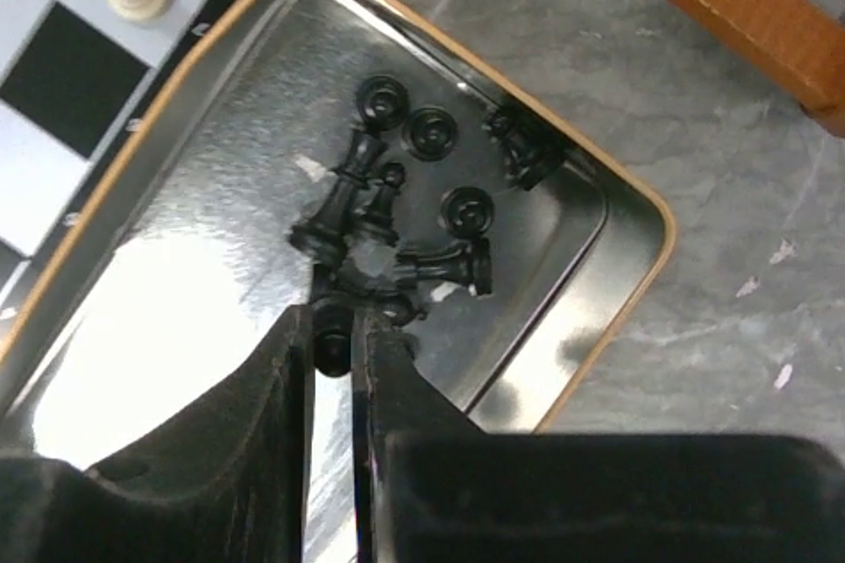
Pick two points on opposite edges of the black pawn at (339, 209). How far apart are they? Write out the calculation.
Physical size ≈ 3.8 cm
Endpoints: (310, 256), (382, 142)
Size in pixels = √((382 − 310)² + (256 − 142)²) = 135 px
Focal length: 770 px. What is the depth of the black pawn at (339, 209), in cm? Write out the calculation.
Depth = focal length × physical size ÷ size in pixels = 770 × 3.8 ÷ 135 = 21.7 cm
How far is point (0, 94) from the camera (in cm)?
20.6
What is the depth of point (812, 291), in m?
0.238
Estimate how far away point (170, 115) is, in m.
0.192
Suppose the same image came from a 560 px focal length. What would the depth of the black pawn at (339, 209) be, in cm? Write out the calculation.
Depth = focal length × physical size ÷ size in pixels = 560 × 3.8 ÷ 135 = 15.8 cm
